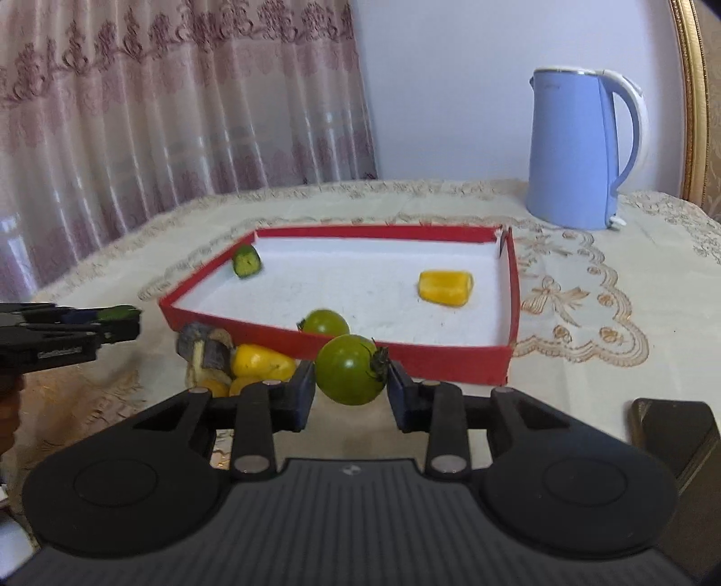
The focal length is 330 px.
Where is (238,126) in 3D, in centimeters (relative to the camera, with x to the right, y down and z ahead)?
(-39.5, -56.4, 104.7)

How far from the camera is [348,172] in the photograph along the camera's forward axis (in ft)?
4.696

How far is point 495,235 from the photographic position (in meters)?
0.335

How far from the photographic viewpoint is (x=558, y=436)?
57mm

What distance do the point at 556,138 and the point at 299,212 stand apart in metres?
0.444

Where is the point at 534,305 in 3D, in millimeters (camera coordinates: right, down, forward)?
(162, 17, 264)

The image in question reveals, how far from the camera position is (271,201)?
69.7 centimetres

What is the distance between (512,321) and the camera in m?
0.217

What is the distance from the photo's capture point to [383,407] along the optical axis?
0.660ft

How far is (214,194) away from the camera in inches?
41.65

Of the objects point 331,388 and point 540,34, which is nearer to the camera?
point 331,388

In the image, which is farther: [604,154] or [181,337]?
[604,154]

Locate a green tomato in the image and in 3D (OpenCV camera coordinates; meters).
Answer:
[349, 369], at (0.000, 0.033, 0.130)

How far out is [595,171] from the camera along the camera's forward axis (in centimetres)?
34.9

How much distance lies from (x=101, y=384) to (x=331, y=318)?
230 mm

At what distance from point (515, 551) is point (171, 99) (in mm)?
1223

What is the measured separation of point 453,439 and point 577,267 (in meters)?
0.334

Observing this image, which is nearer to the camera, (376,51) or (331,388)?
(331,388)
